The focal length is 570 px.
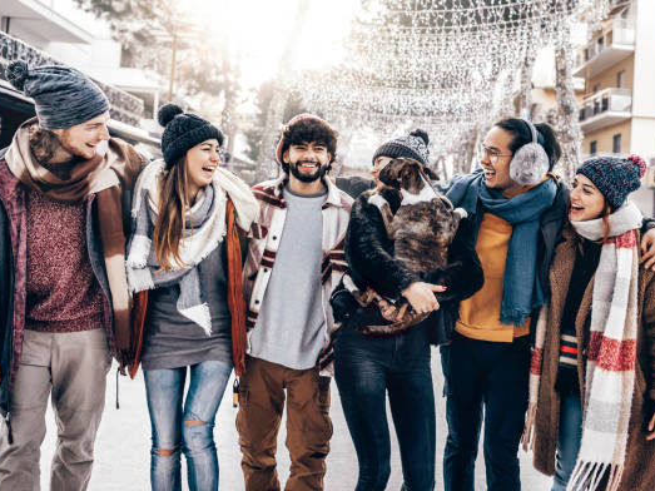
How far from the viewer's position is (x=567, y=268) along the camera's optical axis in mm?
2756

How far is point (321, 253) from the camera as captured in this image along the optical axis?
2.88 m

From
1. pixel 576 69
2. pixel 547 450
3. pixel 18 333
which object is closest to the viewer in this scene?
pixel 18 333

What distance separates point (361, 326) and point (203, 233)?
85 centimetres

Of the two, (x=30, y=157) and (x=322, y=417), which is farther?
(x=322, y=417)

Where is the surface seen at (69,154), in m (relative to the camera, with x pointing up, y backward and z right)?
(0.41, -2.56, -1.17)

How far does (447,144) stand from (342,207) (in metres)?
27.6

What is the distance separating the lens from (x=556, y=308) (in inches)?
108

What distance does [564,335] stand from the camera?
277 centimetres

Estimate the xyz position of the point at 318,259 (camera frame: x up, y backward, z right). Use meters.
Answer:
(-0.07, -2.87, -0.04)

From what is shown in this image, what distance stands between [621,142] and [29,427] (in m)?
39.8

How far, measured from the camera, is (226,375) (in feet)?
9.05

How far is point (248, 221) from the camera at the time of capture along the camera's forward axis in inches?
112

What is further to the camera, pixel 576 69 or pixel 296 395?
pixel 576 69

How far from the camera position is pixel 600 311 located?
8.66 feet

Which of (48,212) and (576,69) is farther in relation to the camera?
(576,69)

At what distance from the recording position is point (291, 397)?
294cm

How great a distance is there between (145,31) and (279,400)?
867 inches

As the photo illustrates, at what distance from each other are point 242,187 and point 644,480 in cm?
235

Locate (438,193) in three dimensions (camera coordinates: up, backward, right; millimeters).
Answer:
(244, -2704, 523)

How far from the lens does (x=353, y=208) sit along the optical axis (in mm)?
2664

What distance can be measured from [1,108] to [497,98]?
12282mm

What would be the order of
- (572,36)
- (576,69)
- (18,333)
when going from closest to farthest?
(18,333), (572,36), (576,69)
